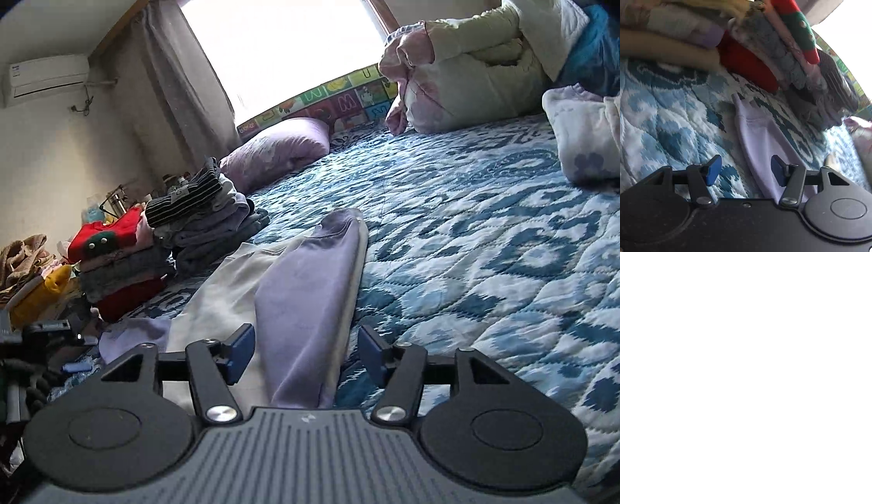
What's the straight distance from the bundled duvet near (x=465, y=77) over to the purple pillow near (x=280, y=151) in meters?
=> 0.92
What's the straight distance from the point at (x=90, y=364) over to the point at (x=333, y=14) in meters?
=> 2.15
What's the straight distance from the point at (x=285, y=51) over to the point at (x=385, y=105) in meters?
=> 0.76
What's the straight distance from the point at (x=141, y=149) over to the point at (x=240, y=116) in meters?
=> 1.03
